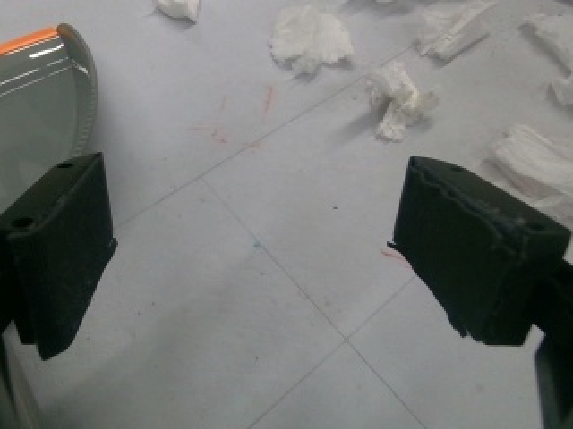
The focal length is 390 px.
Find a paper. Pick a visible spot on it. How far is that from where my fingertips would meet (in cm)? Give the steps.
Where the fingertips would meet: pixel (248, 197), depth ≈ 10.8 cm
Paper: pixel (310, 42), depth ≈ 22.3 cm
Forward = object depth − fingertip depth = 22.3 − 10.8 = 11.5 cm
Right of the fingertips ≈ 4.1 cm
Down from the fingertips ≈ -9.5 cm
Total distance = √(forward² + right² + down²) = √(11.5² + 4.1² + (-9.5)²) = 15.5 cm
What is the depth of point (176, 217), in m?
0.17
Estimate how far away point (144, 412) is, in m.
0.13
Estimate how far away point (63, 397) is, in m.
0.13
